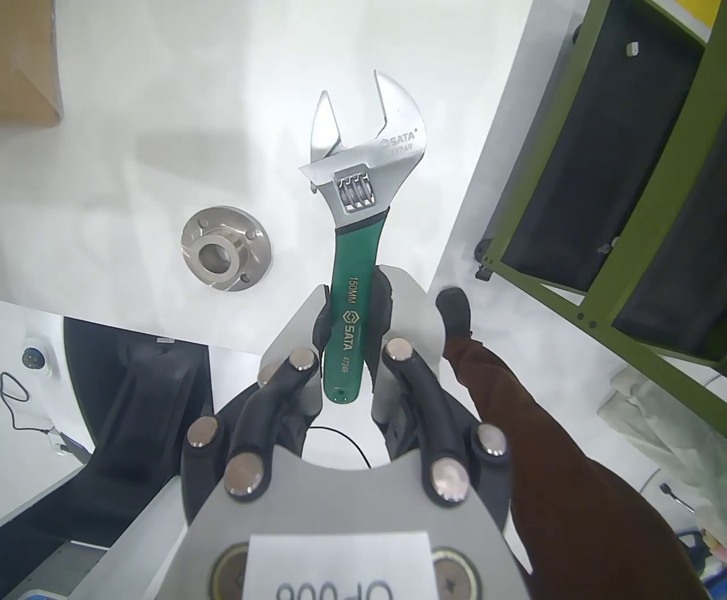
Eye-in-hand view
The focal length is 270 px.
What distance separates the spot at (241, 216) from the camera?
approximately 16.9 cm
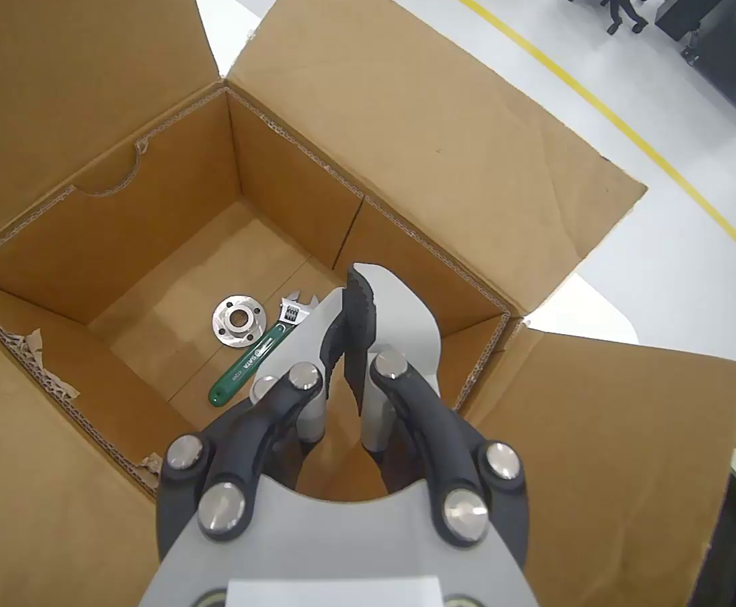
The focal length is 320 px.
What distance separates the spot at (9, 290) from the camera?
approximately 20.1 cm
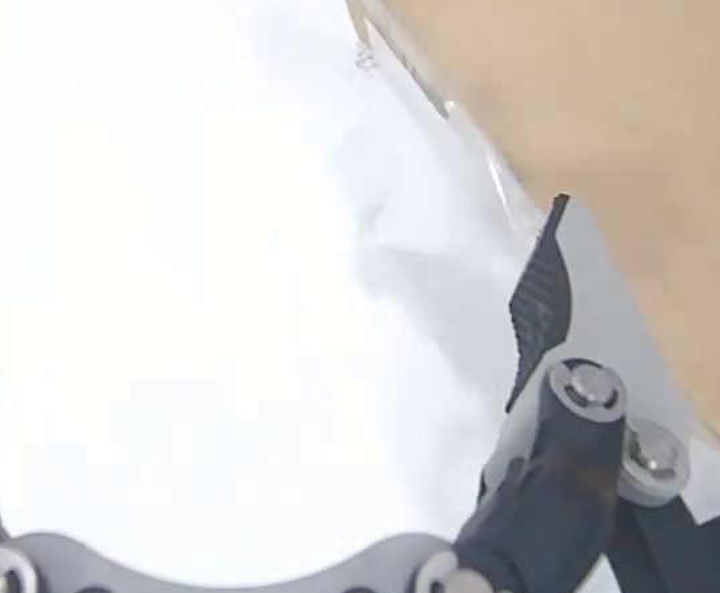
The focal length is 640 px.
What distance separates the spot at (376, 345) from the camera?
approximately 40.0 cm
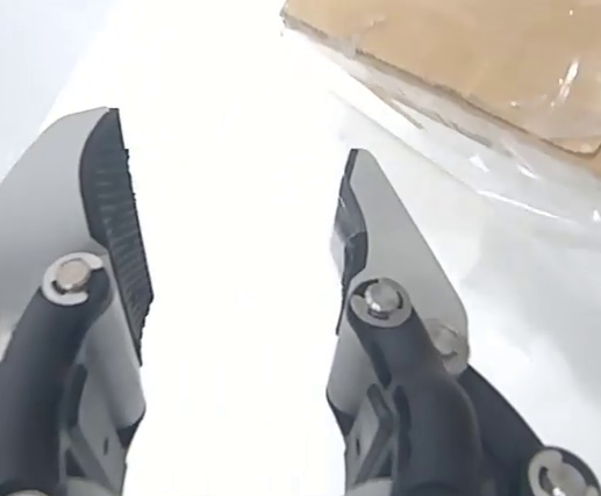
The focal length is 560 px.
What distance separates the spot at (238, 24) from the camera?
approximately 41.1 cm
